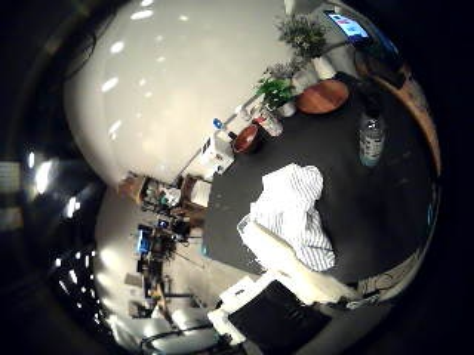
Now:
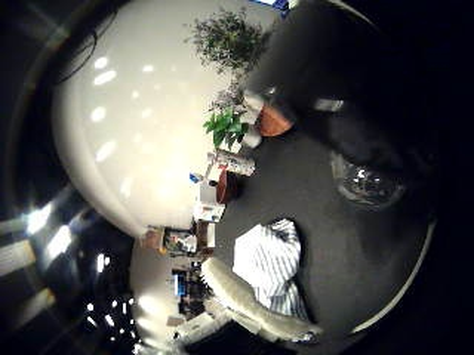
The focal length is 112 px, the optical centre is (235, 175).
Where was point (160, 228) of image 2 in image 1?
[141, 177]
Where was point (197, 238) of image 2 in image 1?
[182, 192]
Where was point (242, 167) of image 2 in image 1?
[274, 126]
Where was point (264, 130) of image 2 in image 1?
[303, 106]
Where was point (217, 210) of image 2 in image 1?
[225, 162]
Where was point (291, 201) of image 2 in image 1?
[314, 156]
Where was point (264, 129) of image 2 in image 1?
[303, 106]
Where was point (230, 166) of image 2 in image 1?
[267, 121]
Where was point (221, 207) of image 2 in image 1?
[230, 160]
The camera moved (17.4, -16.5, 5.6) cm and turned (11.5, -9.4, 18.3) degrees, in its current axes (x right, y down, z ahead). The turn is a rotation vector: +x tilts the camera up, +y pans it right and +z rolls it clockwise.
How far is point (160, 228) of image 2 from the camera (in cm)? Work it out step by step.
In image 1: (141, 177)
Lens distortion: too large to triangulate
Depth by eye ≈ 195.4 cm
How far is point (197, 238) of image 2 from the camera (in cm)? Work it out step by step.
In image 1: (182, 192)
Lens distortion: too large to triangulate
Depth by eye ≈ 129.3 cm
